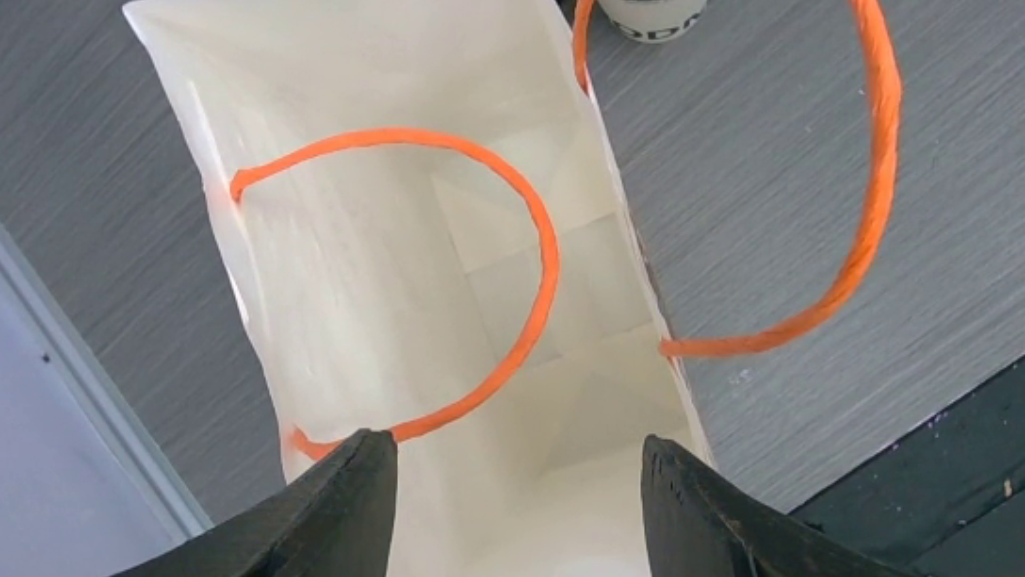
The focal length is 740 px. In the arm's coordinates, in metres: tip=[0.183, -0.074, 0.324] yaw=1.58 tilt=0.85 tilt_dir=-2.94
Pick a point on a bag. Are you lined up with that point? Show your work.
Bag: pixel (387, 266)
Going straight down, the gripper lands at: (632, 355)
Offset right in the image ≈ -0.097 m
Offset up in the image ≈ 0.046 m
Image right, in the arm's axes = (cos(yaw), sin(yaw)) = (cos(1.58), sin(1.58)) = (-0.009, 1.000)
Image up, in the arm's axes = (-sin(yaw), cos(yaw)) = (-1.000, -0.009)
Move = offset right · image right + offset up · image up = -0.097 · (-0.009, 1.000) + 0.046 · (-1.000, -0.009) = (-0.045, -0.097) m
New position = tip + move = (0.183, -0.074) + (-0.045, -0.097) = (0.138, -0.171) m
Length of the move = √((-0.045)² + (-0.097)²) = 0.107 m
Lined up (within 0.02 m)? 0.107 ≥ 0.02, so no
